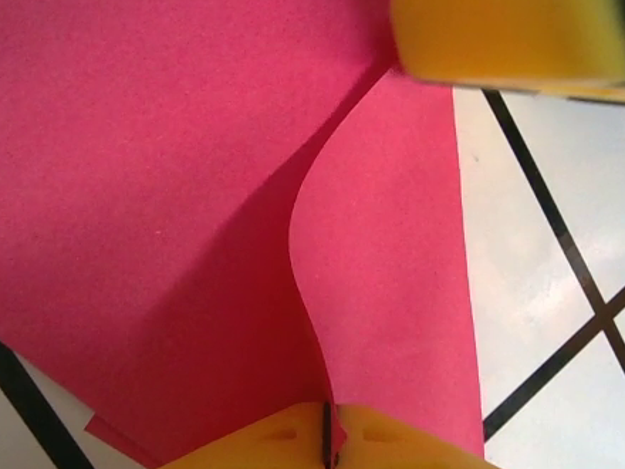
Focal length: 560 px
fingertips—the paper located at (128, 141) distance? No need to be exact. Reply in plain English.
The straight-line distance between the gripper tips and the paper located at (128, 141) is 6 centimetres.

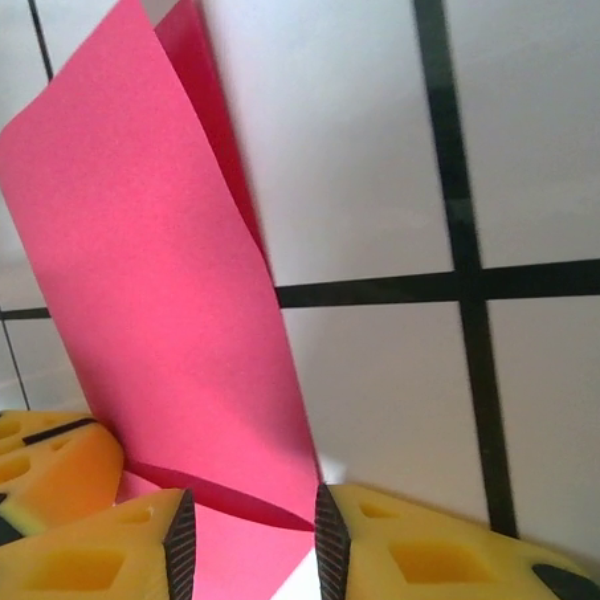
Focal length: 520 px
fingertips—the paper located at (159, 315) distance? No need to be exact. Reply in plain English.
The straight-line distance between the gripper tips and the paper located at (159, 315) is 5 centimetres.

